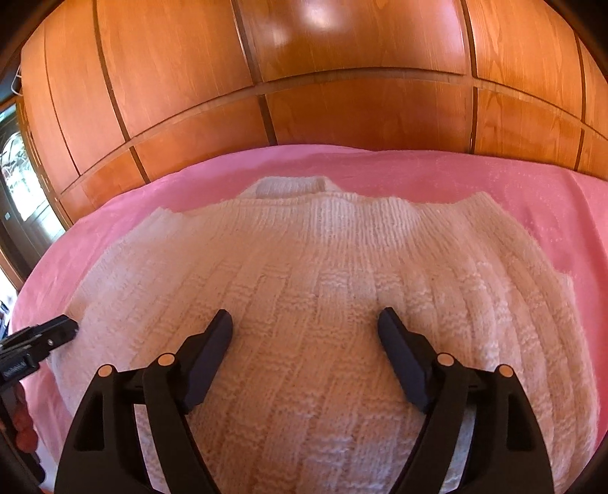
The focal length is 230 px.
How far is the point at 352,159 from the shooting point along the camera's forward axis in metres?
0.341

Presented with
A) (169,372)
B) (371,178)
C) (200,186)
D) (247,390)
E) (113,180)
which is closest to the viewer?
(169,372)

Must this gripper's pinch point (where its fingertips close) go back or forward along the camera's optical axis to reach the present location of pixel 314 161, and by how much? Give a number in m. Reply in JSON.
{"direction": "forward", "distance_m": 0.227}

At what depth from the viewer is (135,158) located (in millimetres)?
468

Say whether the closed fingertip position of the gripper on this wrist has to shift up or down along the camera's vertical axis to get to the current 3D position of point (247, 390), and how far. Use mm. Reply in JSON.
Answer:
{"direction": "down", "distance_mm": 33}

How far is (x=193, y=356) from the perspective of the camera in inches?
3.15

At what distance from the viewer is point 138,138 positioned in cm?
43.1

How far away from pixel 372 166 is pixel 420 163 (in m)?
0.076

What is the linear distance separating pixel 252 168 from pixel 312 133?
0.144 metres

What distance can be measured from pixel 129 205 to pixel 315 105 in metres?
0.466

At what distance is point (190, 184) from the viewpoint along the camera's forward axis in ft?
1.318

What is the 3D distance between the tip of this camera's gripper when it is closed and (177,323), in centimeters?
8.9

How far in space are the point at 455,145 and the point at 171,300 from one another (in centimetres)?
53.4

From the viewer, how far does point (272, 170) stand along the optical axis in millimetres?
361

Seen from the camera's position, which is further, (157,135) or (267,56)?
(157,135)

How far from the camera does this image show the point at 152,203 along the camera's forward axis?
0.390m

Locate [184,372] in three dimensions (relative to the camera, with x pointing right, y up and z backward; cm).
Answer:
(-4.4, -4.4, -7.1)

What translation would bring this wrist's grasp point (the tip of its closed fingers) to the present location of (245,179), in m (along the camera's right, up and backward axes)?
(-0.094, 0.157, -0.229)

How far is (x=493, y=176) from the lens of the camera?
0.253 m

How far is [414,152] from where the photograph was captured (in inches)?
13.24

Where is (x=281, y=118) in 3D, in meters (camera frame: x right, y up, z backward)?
(-0.042, 0.269, -0.411)

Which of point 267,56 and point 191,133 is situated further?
point 191,133

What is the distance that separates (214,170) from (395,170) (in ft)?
1.098

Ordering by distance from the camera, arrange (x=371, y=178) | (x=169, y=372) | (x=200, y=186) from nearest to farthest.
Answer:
(x=169, y=372) < (x=371, y=178) < (x=200, y=186)

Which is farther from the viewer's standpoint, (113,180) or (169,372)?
(113,180)

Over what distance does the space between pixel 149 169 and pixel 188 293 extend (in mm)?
527

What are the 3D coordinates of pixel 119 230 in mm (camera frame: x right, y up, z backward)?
(-354, 45, -351)
